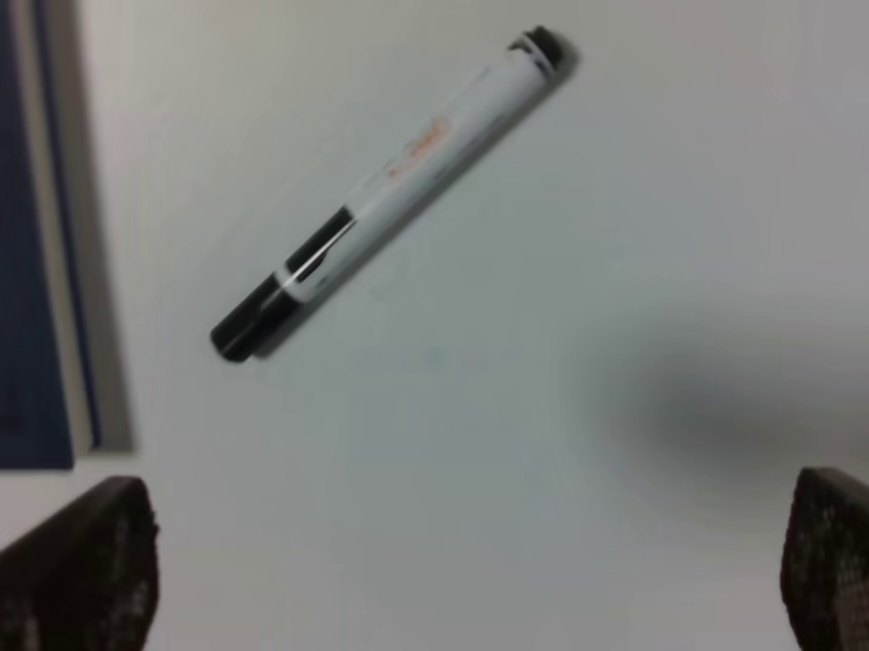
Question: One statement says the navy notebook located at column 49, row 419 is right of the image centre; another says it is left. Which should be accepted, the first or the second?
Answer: the second

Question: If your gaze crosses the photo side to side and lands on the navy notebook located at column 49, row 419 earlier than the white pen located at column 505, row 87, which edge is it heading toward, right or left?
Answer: right

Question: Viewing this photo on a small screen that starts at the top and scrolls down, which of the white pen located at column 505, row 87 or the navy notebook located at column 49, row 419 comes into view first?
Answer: the white pen

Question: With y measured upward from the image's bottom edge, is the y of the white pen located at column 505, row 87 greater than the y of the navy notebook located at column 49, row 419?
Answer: yes

